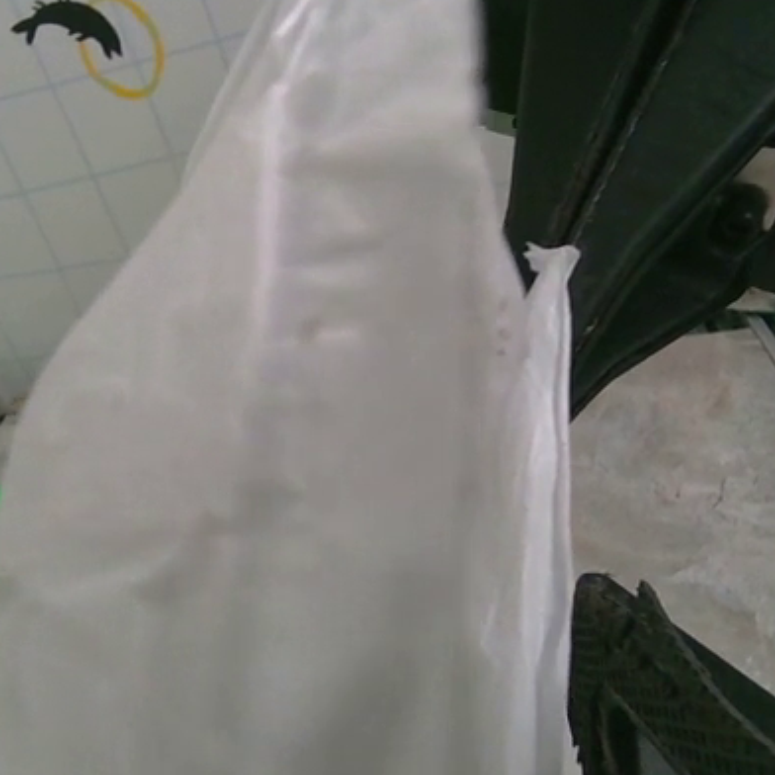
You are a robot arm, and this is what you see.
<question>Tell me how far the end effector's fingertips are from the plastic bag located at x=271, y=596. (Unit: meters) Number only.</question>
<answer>0.005</answer>
